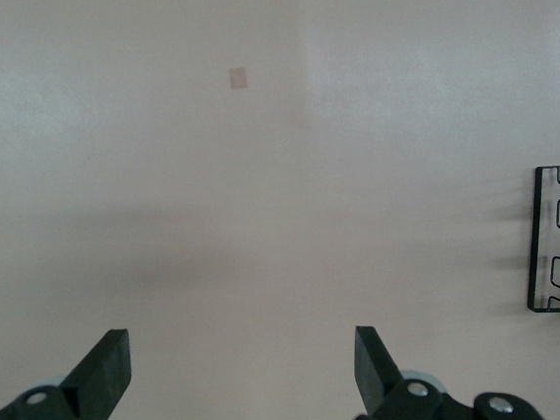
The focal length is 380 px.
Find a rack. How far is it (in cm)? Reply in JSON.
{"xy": [553, 242], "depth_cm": 58.1}
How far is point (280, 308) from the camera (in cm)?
59.7
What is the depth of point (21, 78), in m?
0.556
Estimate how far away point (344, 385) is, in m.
0.612
